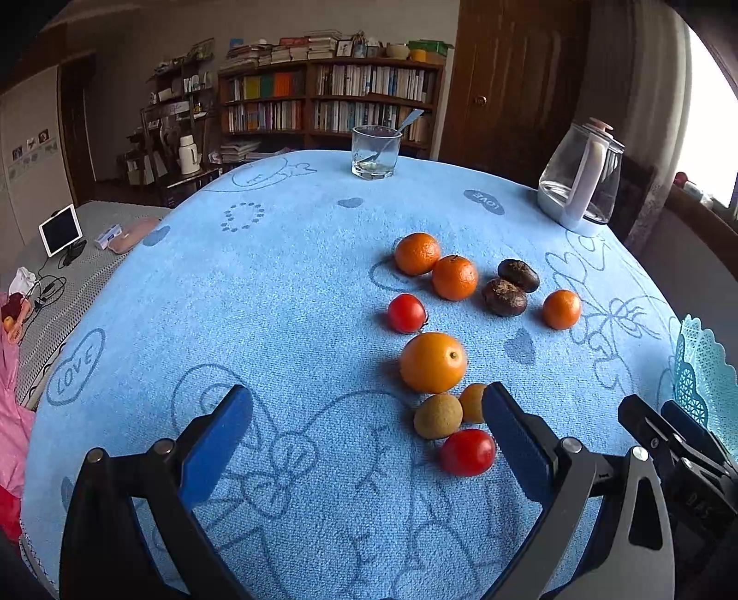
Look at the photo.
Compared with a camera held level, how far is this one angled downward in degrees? 45
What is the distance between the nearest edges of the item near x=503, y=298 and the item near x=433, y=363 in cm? 8.3
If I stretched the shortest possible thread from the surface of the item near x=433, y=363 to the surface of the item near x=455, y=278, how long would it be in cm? 7.3
